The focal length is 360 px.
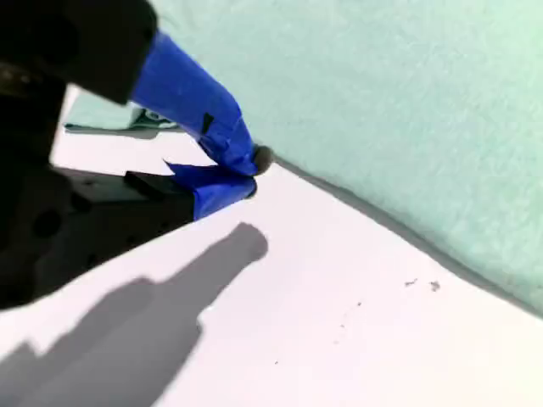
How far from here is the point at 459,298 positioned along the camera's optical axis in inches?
4.83

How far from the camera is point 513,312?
0.117 metres

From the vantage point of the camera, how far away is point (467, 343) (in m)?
0.114

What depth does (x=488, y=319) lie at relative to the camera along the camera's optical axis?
0.117 meters

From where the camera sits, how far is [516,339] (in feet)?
0.370

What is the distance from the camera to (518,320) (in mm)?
115

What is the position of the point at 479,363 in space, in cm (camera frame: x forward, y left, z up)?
(11.1, -5.6, -5.4)

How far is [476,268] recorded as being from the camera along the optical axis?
0.421ft

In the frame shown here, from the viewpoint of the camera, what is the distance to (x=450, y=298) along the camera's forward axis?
0.123m

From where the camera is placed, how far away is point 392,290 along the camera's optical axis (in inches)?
5.07
